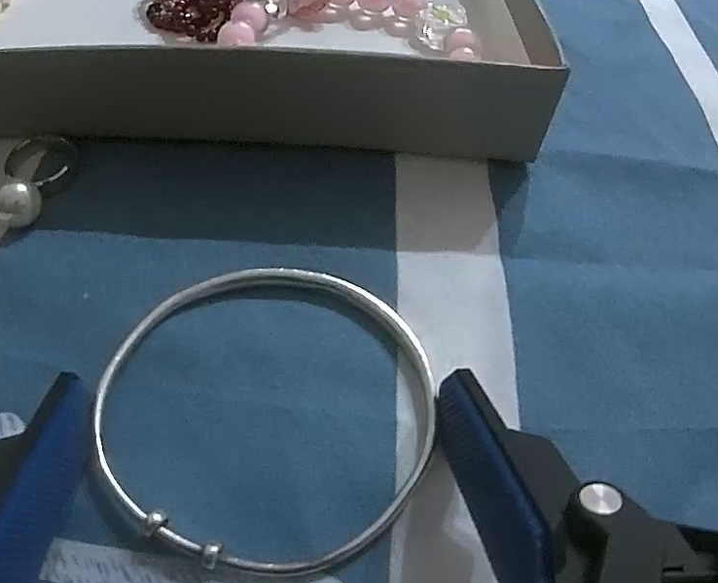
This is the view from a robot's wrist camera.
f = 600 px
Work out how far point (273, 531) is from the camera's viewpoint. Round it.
About 0.11 m
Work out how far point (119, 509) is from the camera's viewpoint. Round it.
About 0.11 m
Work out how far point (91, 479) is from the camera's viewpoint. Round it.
About 0.11 m
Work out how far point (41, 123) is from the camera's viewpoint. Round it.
About 0.15 m
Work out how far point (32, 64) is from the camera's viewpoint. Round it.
About 0.13 m
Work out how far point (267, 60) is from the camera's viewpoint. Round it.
About 0.13 m
